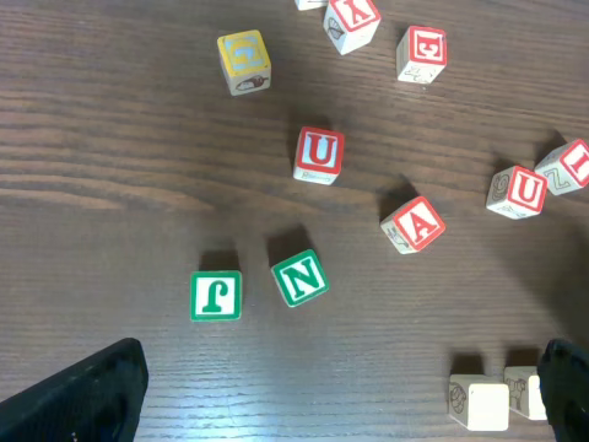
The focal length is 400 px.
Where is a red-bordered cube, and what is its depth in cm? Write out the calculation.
Location: (422, 49)
Edges: (422, 27), (422, 82)
Span in the image = 82 - 27 = 55 px
Physical span ≈ 4.1 cm
Depth = focal length × physical span / span in the image = 400 × 4.1 / 55 = 29.8 cm
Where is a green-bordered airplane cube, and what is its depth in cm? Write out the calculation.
Location: (300, 275)
Edges: (280, 288), (321, 268)
Span in the image = √((321 - 280)² + (288 - 268)²) = 46 px
Physical span ≈ 2.9 cm
Depth = focal length × physical span / span in the image = 400 × 2.9 / 46 = 25.2 cm
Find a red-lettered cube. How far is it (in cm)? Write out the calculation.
Location: (414, 226)
Edges: (392, 242), (434, 211)
Span in the image = √((434 - 392)² + (242 - 211)²) = 52 px
Physical span ≈ 3.8 cm
Depth = focal length × physical span / span in the image = 400 × 3.8 / 52 = 29.2 cm
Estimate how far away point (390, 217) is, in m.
0.29
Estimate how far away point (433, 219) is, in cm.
28.3
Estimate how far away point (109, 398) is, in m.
0.08
